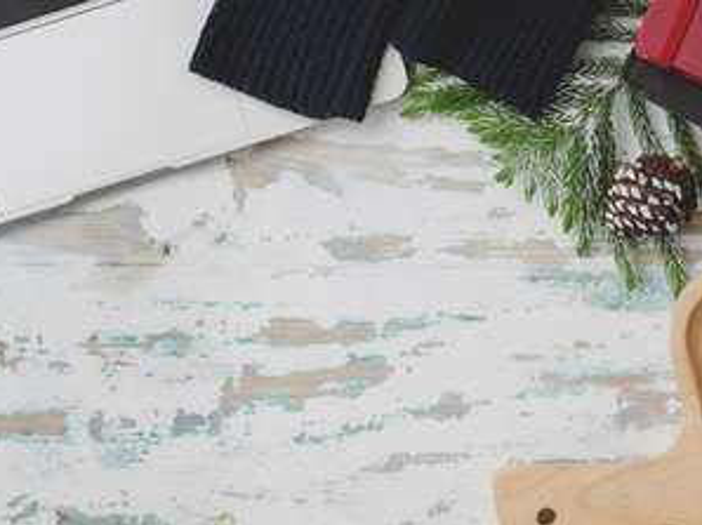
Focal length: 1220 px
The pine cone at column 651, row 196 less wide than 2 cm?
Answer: no
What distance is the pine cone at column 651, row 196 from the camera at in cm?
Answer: Roughly 62.0 cm from the viewpoint.
